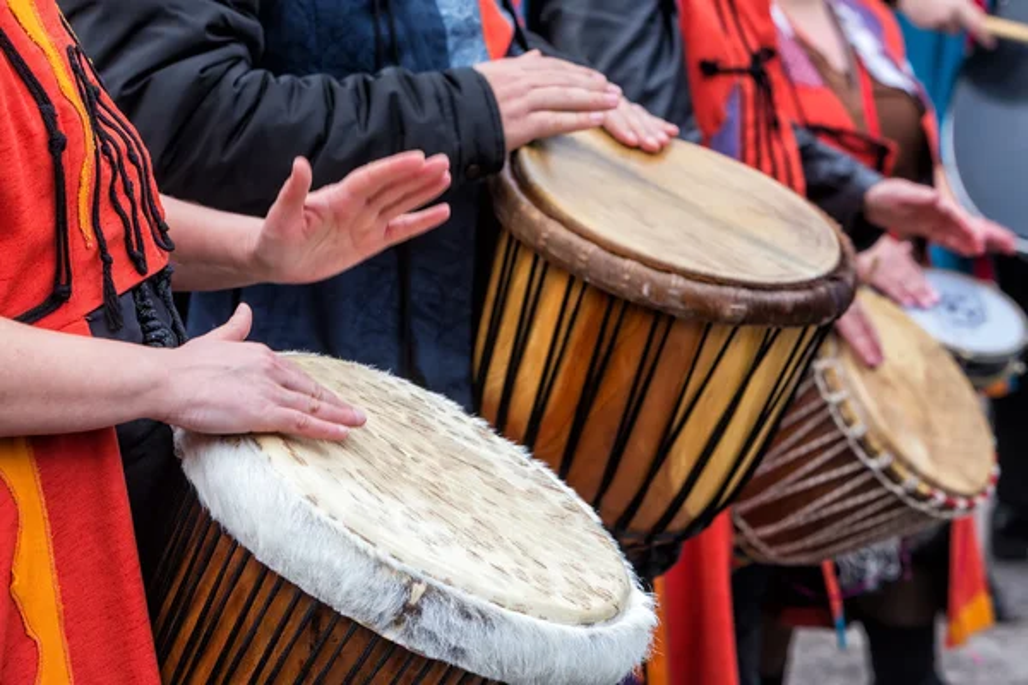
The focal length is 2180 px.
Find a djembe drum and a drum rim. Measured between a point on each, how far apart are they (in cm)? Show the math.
Djembe drum: pixel (650, 324), depth: about 198.6 cm
Drum rim: pixel (675, 286), depth: about 194.3 cm
Gap across the image: about 3.9 cm
Depth gap = 198.6 - 194.3 = 4.3 cm
Distance = sqrt(gap across the image^2 + depth gap^2) = sqrt(3.9^2 + 4.3^2) = 5.8 cm
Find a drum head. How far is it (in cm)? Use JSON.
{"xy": [679, 211], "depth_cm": 209.2}
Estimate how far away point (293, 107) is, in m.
1.934
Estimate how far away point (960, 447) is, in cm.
261.8
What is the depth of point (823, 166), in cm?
281.3
